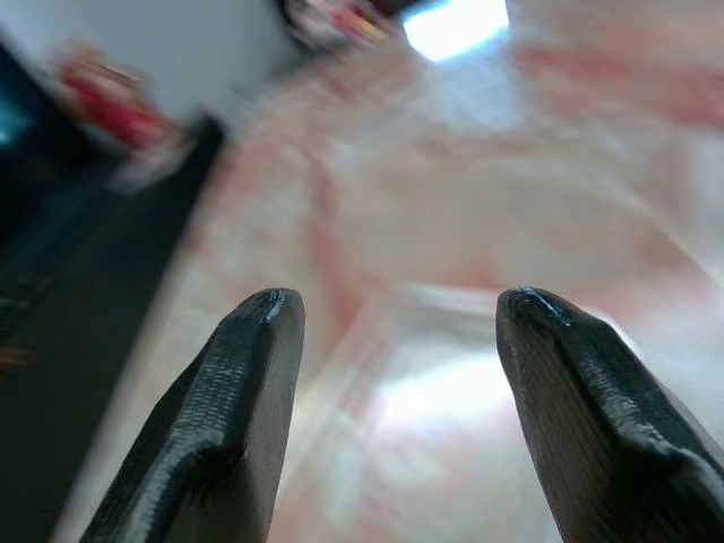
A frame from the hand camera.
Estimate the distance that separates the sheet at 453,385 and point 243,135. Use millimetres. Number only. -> 564
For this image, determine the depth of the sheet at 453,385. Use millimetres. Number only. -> 199
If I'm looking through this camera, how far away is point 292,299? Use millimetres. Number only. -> 101
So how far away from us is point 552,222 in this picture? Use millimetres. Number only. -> 246
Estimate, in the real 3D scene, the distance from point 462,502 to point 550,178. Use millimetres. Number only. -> 193
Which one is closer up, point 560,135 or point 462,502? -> point 462,502
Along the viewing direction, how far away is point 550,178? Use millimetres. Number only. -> 275
